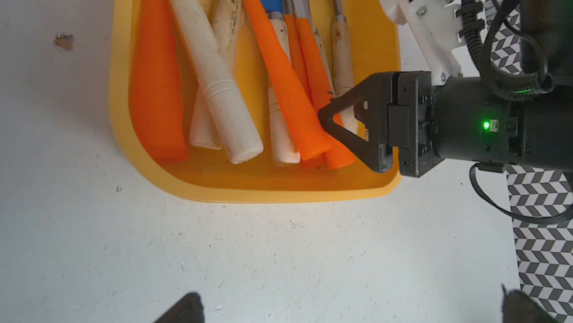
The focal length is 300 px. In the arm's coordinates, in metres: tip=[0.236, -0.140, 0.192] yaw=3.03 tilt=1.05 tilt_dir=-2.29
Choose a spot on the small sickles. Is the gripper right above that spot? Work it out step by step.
Small sickles: pixel (208, 63)
Spot straight below the gripper: (156, 257)
Offset right in the picture ≈ 0.000 m
Offset up in the picture ≈ 0.122 m
Picture right, in the arm's axes = (cos(yaw), sin(yaw)) = (cos(3.03), sin(3.03)) = (-0.994, 0.111)
Picture up, in the arm's axes = (-sin(yaw), cos(yaw)) = (-0.111, -0.994)
Move = offset right · picture right + offset up · picture up = 0.000 · (-0.994, 0.111) + 0.122 · (-0.111, -0.994) = (-0.014, -0.121) m
New position = tip + move = (0.236, -0.140) + (-0.014, -0.121) = (0.222, -0.261) m
Length of the move = √((-0.014)² + (-0.121)²) = 0.122 m
Lined up (within 0.02 m)? 0.122 ≥ 0.02, so no
